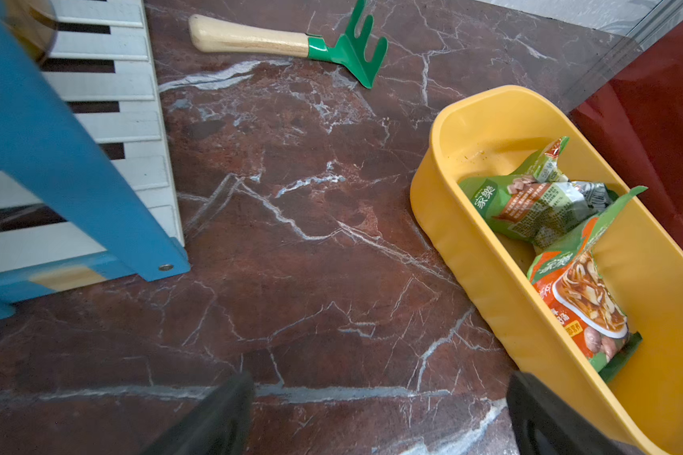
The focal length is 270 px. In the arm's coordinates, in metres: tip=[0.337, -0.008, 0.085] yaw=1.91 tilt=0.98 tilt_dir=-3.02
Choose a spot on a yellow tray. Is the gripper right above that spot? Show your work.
Yellow tray: at (453, 229)
Going straight down, the gripper lands at: (340, 385)
Offset right in the image ≈ 0.062 m
Offset up in the image ≈ 0.085 m
Image right, in the arm's axes = (cos(yaw), sin(yaw)) = (cos(1.91), sin(1.91)) = (-0.333, 0.943)
Image up, in the arm's axes = (-sin(yaw), cos(yaw)) = (-0.943, -0.333)
Move = offset right × image right + offset up × image up = 0.062 × (-0.333, 0.943) + 0.085 × (-0.943, -0.333) = (-0.101, 0.030) m
Goal = tip + move = (0.337, -0.008) + (-0.101, 0.030) = (0.236, 0.022) m
Distance to move = √((-0.101)² + 0.030²) = 0.105 m
Lined up (within 0.02 m)? 0.105 ≥ 0.02, so no
